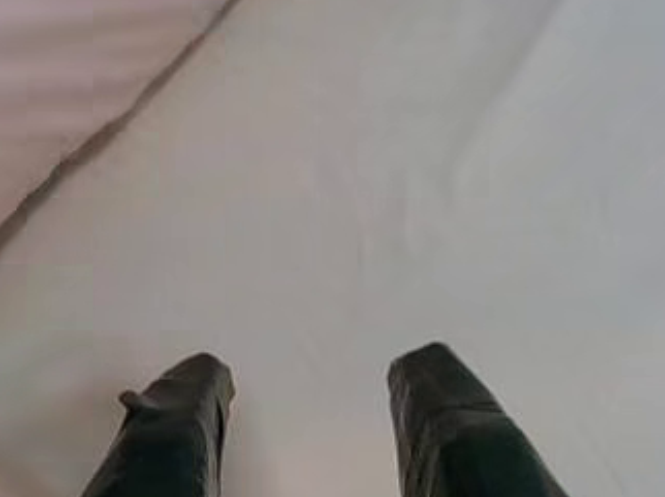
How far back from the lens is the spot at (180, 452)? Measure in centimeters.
8 centimetres.
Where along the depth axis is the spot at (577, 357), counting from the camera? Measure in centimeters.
29 centimetres.
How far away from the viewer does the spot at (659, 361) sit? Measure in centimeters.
28 centimetres.
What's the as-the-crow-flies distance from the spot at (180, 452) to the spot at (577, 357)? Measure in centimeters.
23 centimetres.
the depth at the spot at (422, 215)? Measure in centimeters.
33 centimetres.
